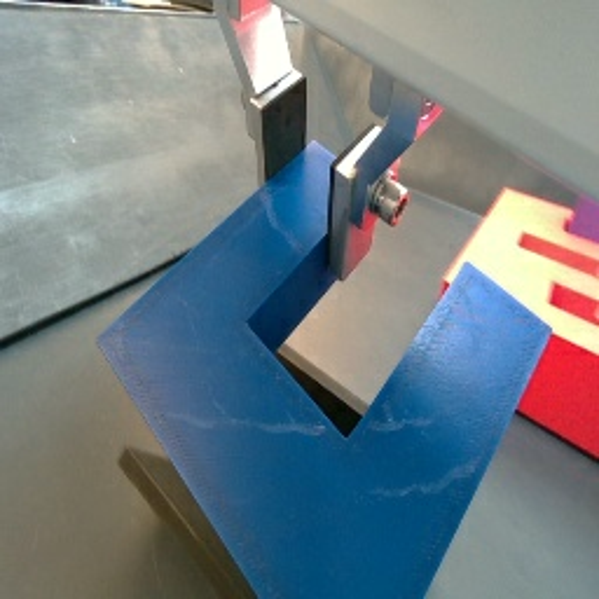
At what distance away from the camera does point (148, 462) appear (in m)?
0.163

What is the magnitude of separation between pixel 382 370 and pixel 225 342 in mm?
176

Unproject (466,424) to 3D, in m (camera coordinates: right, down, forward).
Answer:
(0.051, 0.028, 0.106)

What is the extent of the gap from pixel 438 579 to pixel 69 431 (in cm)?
20.6

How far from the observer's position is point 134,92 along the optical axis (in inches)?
14.08

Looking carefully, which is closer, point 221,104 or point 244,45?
point 244,45

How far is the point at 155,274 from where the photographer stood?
0.329 metres

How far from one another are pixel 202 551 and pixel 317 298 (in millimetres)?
84

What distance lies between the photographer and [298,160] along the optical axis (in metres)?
0.160

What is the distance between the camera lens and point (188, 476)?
0.332 ft

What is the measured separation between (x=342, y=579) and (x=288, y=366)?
10.8cm

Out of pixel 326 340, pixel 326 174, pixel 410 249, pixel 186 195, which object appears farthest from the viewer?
pixel 410 249

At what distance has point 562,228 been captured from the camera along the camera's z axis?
1.135ft

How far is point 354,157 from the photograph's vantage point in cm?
12.0

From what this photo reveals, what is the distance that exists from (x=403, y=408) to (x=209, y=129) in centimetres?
36.2

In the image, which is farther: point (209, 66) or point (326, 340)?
point (209, 66)

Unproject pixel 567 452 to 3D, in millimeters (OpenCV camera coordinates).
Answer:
(176, 74, 232)

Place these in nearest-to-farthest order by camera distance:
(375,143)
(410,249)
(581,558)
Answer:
1. (375,143)
2. (581,558)
3. (410,249)

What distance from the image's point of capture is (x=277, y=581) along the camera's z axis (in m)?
0.089

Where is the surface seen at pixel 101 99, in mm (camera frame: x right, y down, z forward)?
(-176, -138, 334)

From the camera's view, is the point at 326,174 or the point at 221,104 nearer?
the point at 326,174

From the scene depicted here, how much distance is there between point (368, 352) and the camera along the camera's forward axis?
0.926 feet

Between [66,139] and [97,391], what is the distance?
0.176 meters
